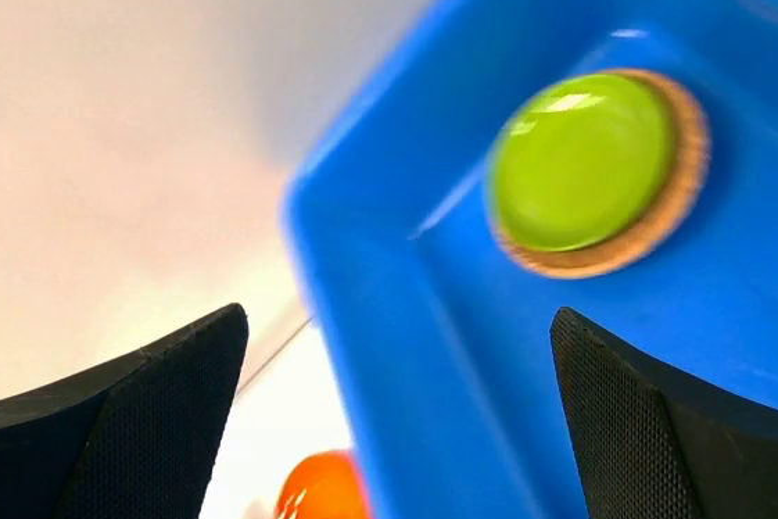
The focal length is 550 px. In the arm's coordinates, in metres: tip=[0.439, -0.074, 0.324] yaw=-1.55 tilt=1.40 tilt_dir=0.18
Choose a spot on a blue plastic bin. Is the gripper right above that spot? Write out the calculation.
Blue plastic bin: pixel (436, 324)
Spot straight below the gripper: (721, 434)
Offset right in the picture ≈ -0.212 m
Offset up in the picture ≈ 0.114 m
Picture right, in the arm's axes = (cos(yaw), sin(yaw)) = (cos(-1.55), sin(-1.55)) = (0.021, -1.000)
Picture up, in the arm's axes = (-sin(yaw), cos(yaw)) = (1.000, 0.021)
Move = offset right × picture right + offset up × picture up = -0.212 × (0.021, -1.000) + 0.114 × (1.000, 0.021) = (0.110, 0.214) m
Goal = tip + move = (0.439, -0.074) + (0.110, 0.214) = (0.549, 0.140) m
Length of the move = √(0.110² + 0.214²) = 0.241 m
Lined up (within 0.02 m)? 0.241 ≥ 0.02, so no
